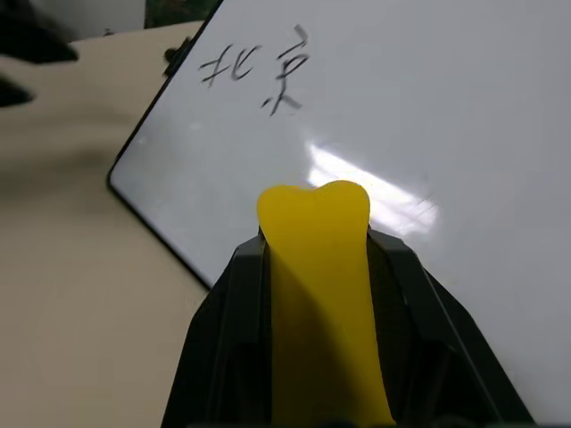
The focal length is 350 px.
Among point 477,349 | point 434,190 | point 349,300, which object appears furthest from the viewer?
point 434,190

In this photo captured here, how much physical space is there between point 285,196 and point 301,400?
0.167ft

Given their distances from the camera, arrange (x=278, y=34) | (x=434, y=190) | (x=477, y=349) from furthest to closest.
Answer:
(x=278, y=34)
(x=434, y=190)
(x=477, y=349)

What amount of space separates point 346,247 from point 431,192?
0.084m

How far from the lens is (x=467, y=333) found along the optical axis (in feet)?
0.208

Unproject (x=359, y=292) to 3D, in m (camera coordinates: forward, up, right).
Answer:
(0.087, -0.019, 0.020)

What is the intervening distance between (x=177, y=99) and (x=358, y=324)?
8.81 inches

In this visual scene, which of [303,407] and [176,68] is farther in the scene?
[176,68]

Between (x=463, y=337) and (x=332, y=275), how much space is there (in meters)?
0.033

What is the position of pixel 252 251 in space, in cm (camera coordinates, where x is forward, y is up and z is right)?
(8.2, -0.9, -0.6)

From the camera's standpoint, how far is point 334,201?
0.097 m

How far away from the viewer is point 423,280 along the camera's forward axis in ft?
0.232

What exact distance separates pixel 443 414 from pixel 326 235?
4.6cm

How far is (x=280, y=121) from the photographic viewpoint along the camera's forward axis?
0.673ft

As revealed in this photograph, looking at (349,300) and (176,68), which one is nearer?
(349,300)

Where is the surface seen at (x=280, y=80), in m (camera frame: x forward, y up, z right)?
(0.210, 0.079, 0.001)

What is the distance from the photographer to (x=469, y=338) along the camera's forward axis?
0.205ft

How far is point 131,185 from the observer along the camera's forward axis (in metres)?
0.266

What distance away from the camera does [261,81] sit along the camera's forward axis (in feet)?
0.711

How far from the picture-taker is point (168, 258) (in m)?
0.237

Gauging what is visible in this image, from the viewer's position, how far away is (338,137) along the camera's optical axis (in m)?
0.183

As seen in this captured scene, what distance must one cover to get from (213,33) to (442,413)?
25.6 cm

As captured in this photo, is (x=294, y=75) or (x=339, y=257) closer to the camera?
(x=339, y=257)
